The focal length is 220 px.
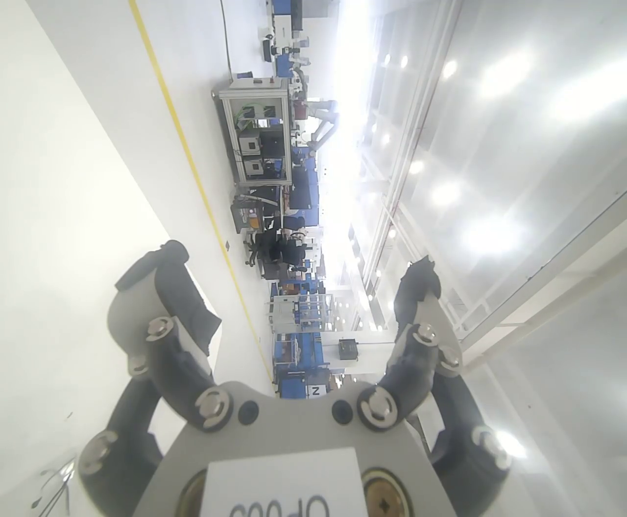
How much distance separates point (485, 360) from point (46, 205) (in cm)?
678.9

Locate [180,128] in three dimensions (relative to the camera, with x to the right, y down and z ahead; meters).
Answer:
(-1.022, -1.085, 1.844)

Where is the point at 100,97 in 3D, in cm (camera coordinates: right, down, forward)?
(-106.6, -84.3, 115.5)

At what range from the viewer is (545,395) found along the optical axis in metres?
3.730

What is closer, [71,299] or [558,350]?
[71,299]

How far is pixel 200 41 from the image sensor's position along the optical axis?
2.203 metres

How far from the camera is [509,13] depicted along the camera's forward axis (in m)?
3.536

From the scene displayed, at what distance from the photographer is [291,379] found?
613.6 centimetres

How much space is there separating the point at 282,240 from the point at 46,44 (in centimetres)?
399.7

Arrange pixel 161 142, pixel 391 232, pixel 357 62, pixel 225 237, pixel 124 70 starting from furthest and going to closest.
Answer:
pixel 391 232 → pixel 357 62 → pixel 225 237 → pixel 161 142 → pixel 124 70

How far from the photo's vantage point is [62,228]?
12.46 inches

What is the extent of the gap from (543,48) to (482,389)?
617.6 centimetres

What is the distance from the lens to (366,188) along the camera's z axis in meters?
6.809

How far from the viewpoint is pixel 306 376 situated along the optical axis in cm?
612.9

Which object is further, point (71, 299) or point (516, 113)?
point (516, 113)

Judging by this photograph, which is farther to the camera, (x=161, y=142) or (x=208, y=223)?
(x=208, y=223)

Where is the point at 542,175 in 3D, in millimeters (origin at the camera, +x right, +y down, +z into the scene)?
(3819, -1294, 3465)

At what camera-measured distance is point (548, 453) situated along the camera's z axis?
351.0 centimetres

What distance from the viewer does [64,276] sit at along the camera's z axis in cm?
31.7

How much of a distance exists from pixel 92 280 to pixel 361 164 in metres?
7.520

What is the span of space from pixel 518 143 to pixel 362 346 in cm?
548.4

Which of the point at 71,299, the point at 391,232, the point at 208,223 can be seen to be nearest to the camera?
the point at 71,299

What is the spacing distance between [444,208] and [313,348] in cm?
485.7
